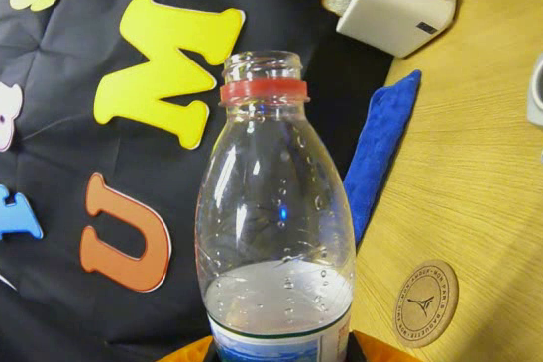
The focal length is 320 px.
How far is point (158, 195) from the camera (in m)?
0.68
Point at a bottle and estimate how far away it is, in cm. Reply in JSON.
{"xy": [275, 254], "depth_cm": 9.9}
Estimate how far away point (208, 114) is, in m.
0.62
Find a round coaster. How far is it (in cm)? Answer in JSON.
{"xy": [430, 289], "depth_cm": 26.8}
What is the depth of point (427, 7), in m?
0.34
